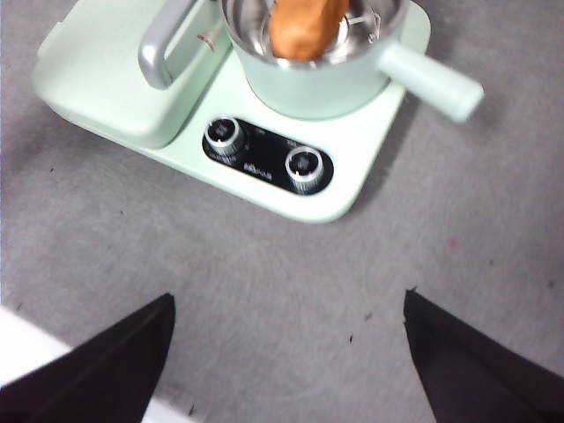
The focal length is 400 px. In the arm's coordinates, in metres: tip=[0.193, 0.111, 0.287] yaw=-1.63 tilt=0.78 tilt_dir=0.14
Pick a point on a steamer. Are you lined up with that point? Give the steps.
Steamer: pixel (317, 75)
Spot straight below the gripper: (343, 351)
Error right in the picture ≈ -0.004 m
Error up in the picture ≈ 0.199 m
Picture right, in the arm's axes = (cos(yaw), sin(yaw)) = (cos(-1.63), sin(-1.63)) = (-0.059, -0.998)
Picture up, in the arm's axes = (-sin(yaw), cos(yaw)) = (0.998, -0.059)
Move = error right × picture right + error up × picture up = -0.004 × (-0.059, -0.998) + 0.199 × (0.998, -0.059) = (0.199, -0.008) m
Target = tip + move = (0.193, 0.111) + (0.199, -0.008) = (0.392, 0.103) m
Length of the move = √(0.199² + (-0.008)²) = 0.199 m
Lined up (within 0.02 m)? 0.199 ≥ 0.02, so no
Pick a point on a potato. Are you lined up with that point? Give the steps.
Potato: pixel (304, 26)
Spot straight below the gripper: (343, 351)
Error right in the picture ≈ -0.012 m
Error up in the picture ≈ 0.241 m
Picture right, in the arm's axes = (cos(yaw), sin(yaw)) = (cos(-1.63), sin(-1.63)) = (-0.059, -0.998)
Picture up, in the arm's axes = (-sin(yaw), cos(yaw)) = (0.998, -0.059)
Move = error right × picture right + error up × picture up = -0.012 × (-0.059, -0.998) + 0.241 × (0.998, -0.059) = (0.241, -0.002) m
Target = tip + move = (0.193, 0.111) + (0.241, -0.002) = (0.434, 0.109) m
Length of the move = √(0.241² + (-0.002)²) = 0.241 m
Lined up (within 0.02 m)? 0.241 ≥ 0.02, so no
